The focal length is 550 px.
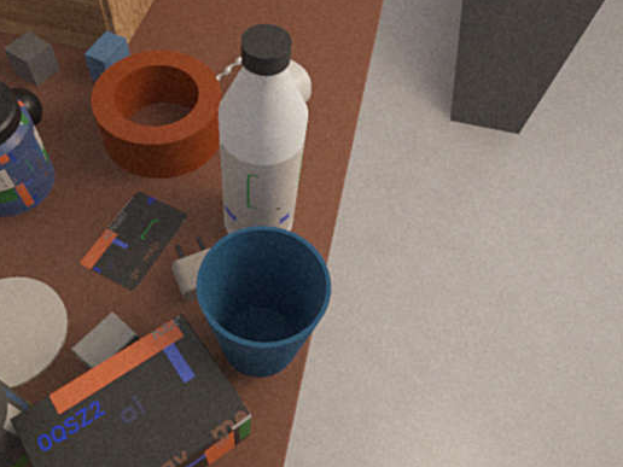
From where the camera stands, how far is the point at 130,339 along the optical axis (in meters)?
0.380

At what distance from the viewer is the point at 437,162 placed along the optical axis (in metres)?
1.609

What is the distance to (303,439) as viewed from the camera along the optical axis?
3.823 ft

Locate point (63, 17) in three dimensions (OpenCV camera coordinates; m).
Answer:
(-0.252, -0.219, 0.543)

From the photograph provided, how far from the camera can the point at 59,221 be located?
0.462 meters

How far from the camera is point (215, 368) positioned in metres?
0.344

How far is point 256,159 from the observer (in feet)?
1.209

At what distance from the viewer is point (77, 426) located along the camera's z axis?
31.5 cm

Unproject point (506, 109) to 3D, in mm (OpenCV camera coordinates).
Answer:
(541, -347, 1620)

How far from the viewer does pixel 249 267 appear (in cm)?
39.1

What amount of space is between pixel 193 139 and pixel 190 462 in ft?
0.876
